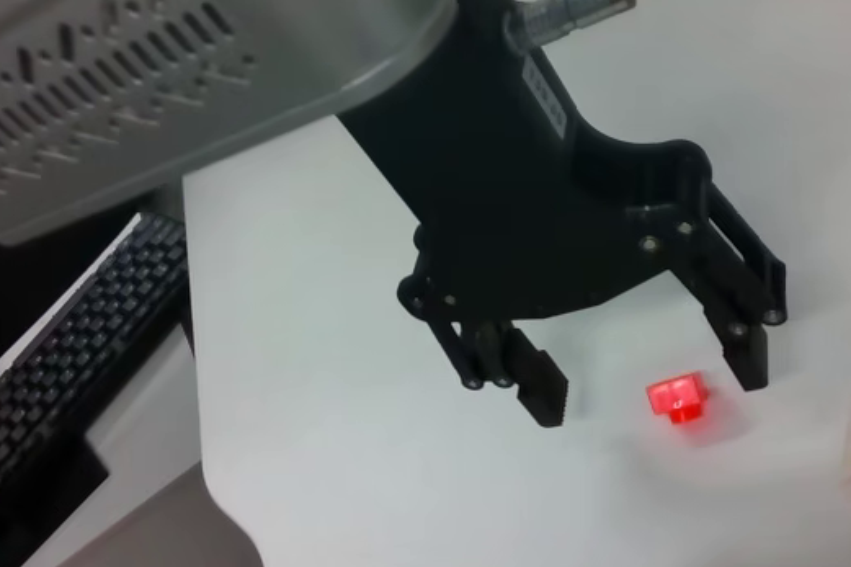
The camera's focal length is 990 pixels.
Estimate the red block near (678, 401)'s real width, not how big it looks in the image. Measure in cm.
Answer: Roughly 1.9cm
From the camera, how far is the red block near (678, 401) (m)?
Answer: Roughly 0.309m
